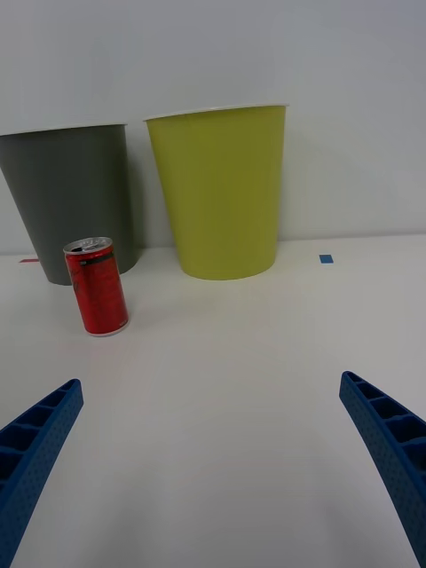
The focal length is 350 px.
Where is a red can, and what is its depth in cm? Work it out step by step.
Position in the image: (98, 286)
Endpoints: (86, 239), (106, 334)
Size in pixels = √((106 − 86)² + (334 − 239)²) = 97 px
Actual size ≈ 11.0 cm
Distance = focal length × actual size / size in pixels = 350 × 11.0 / 97 = 39.7 cm
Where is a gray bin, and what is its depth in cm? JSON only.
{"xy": [74, 200], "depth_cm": 49.5}
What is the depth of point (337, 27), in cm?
50.5
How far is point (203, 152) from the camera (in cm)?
43.0
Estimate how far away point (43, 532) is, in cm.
20.6
